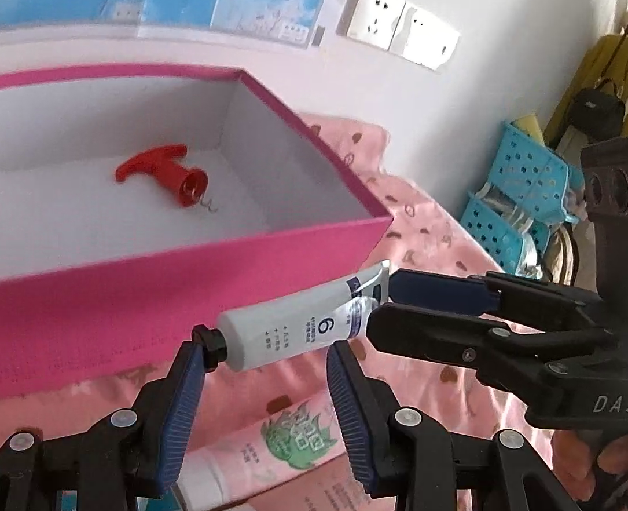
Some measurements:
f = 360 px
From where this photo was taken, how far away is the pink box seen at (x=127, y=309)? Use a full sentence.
The depth of the pink box seen at (x=127, y=309) is 14.6 cm.
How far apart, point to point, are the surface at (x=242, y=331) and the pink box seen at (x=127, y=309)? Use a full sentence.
The Euclidean distance from the surface at (x=242, y=331) to the pink box seen at (x=127, y=309) measures 6.6 cm.
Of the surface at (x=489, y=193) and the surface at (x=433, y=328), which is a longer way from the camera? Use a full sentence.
Of the surface at (x=489, y=193) and the surface at (x=433, y=328), the more distant from the viewpoint is the surface at (x=489, y=193).
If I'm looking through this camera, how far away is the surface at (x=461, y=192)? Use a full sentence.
The surface at (x=461, y=192) has a depth from the camera of 87.9 cm.
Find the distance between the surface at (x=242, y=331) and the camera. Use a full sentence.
Looking through the camera, the surface at (x=242, y=331) is about 12.0 cm away.
